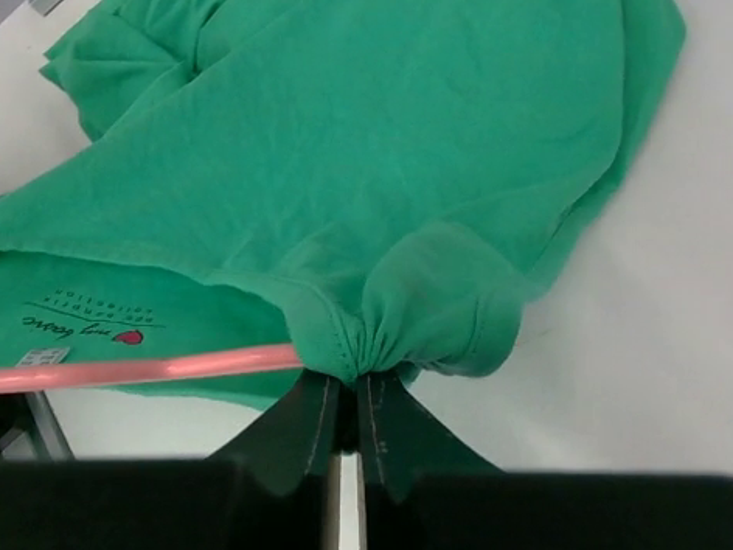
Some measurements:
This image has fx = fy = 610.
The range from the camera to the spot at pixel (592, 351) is 28.8 cm.
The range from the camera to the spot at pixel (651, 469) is 26.5 cm.
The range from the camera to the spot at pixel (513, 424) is 28.7 cm.
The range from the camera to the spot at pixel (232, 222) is 31.4 cm.
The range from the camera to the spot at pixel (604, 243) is 30.3 cm.
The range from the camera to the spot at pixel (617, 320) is 28.9 cm.
